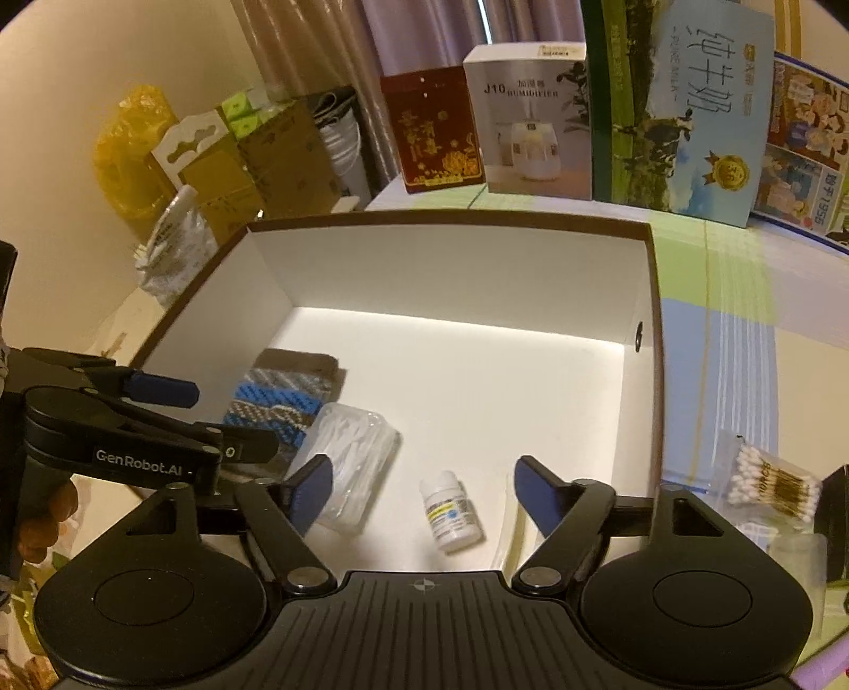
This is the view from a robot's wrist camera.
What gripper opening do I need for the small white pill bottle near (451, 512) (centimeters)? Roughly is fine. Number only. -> 3
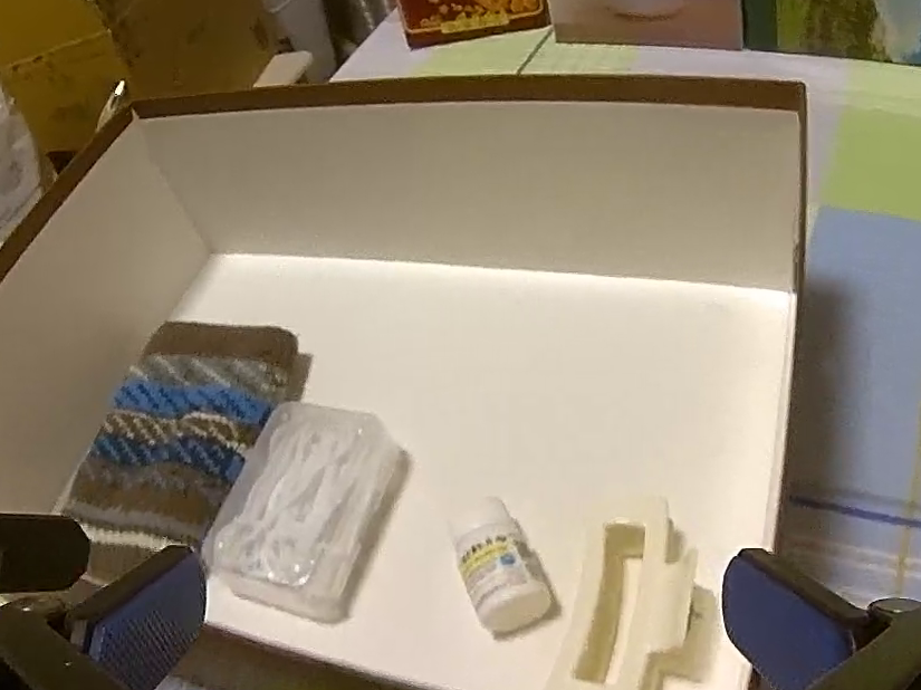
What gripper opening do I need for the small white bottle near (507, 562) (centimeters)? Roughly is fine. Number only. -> 3
